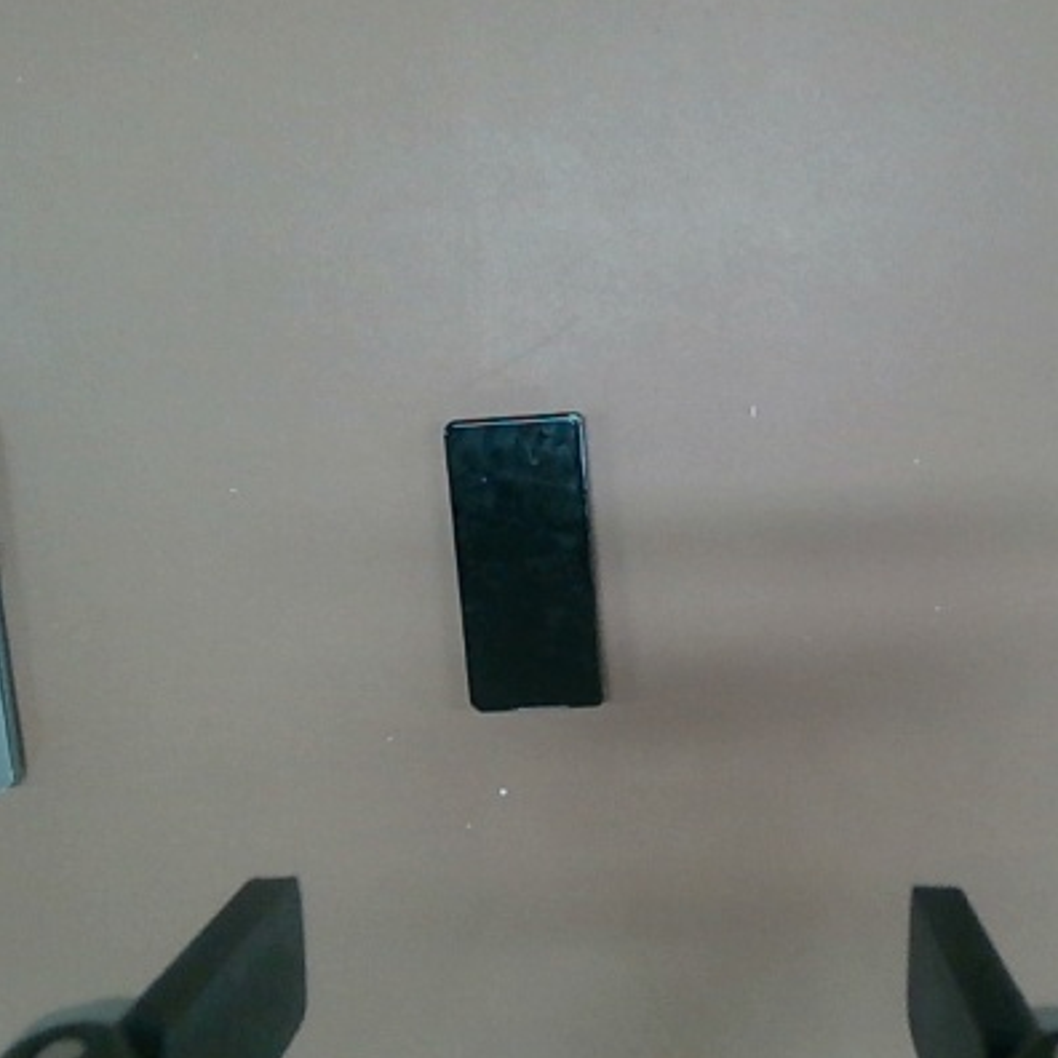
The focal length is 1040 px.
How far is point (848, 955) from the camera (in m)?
0.592
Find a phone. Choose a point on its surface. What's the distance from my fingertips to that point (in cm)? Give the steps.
Where the fingertips would meet: at (617, 909), depth ≈ 16.4 cm
Phone: at (514, 468), depth ≈ 54.0 cm
Ahead = object depth − fingertip depth = 54.0 − 16.4 = 37.6 cm
Right of the fingertips ≈ -7.8 cm
Down from the fingertips ≈ -9.3 cm
Distance = √(ahead² + right² + down²) = √(37.6² + (-7.8)² + (-9.3)²) = 39.5 cm
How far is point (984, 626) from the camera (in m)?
0.558
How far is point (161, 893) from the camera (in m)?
0.588
